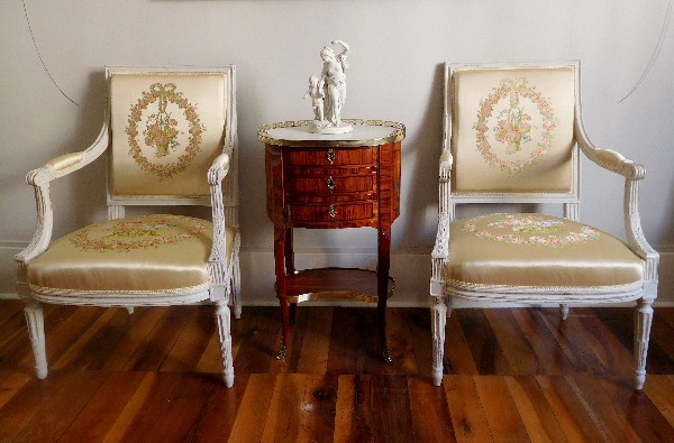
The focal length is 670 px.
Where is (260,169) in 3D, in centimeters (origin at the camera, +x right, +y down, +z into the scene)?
(-31, -21, 269)

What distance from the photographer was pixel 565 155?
7.94 ft

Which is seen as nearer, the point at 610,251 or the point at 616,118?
the point at 610,251

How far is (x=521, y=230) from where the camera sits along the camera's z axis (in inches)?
84.3

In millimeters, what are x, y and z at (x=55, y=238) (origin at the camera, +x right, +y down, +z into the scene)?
(-1172, 70, 2811)

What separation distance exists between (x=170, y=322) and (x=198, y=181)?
59 centimetres

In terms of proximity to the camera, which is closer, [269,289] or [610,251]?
[610,251]

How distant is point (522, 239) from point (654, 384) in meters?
0.65

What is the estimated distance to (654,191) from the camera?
2.67 metres

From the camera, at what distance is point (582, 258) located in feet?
6.41

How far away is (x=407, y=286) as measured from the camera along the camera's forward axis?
9.11 ft

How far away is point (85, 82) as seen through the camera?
2.64 m

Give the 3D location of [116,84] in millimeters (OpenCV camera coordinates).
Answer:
(-814, -505, 2488)

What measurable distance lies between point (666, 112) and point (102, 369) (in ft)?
7.44

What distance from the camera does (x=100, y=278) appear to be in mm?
2008

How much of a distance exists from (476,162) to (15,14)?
6.07ft

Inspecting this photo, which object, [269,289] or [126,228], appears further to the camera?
[269,289]

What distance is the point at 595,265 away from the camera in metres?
1.95

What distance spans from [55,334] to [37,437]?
0.70 meters

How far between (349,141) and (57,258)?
0.96m

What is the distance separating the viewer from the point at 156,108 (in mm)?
2482
